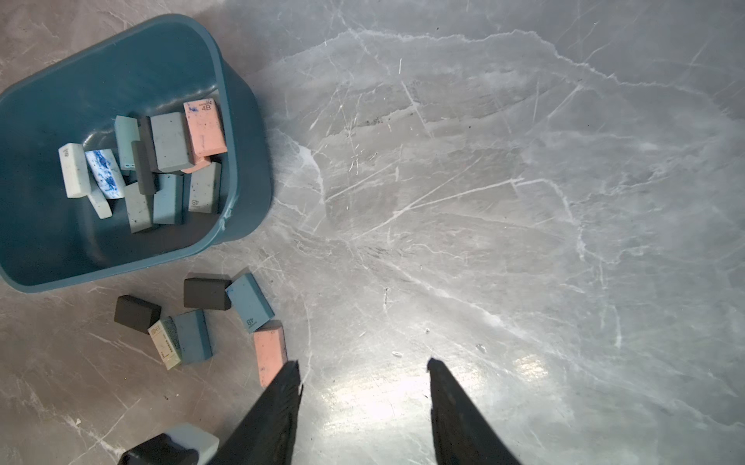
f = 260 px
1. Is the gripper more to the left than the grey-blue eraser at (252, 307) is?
no
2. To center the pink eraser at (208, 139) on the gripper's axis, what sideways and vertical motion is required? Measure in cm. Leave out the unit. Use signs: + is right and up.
(-13.5, +5.1)
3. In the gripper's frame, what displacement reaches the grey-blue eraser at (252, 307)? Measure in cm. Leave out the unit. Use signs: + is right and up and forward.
(-10.1, -7.5, +11.4)
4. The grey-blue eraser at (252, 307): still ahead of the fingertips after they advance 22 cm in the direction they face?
no
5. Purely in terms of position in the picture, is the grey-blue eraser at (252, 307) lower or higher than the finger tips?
higher
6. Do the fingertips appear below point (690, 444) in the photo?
no
